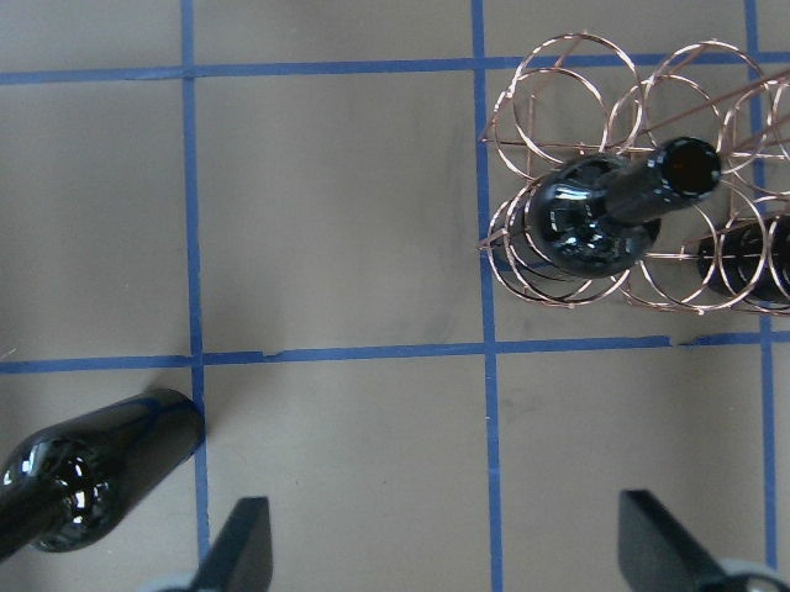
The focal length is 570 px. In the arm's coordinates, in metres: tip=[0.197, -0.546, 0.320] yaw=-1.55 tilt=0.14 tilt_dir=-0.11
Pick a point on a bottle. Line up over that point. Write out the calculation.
Bottle: pixel (75, 477)
Spot straight below the gripper: (407, 382)
Error right in the image ≈ -0.187 m
Error up in the image ≈ -0.031 m
Image right, in the arm's axes = (cos(yaw), sin(yaw)) = (cos(-1.55), sin(-1.55)) = (0.021, -1.000)
Image up, in the arm's axes = (-sin(yaw), cos(yaw)) = (1.000, 0.021)
Move = error right * image right + error up * image up = -0.187 * (0.021, -1.000) + (-0.031) * (1.000, 0.021) = (-0.035, 0.186) m
Target = tip + move = (0.197, -0.546) + (-0.035, 0.186) = (0.162, -0.360) m
Distance to move = sqrt((-0.035)^2 + 0.186^2) = 0.189 m
Lined up already (within 0.02 m)? 0.189 >= 0.02, so no
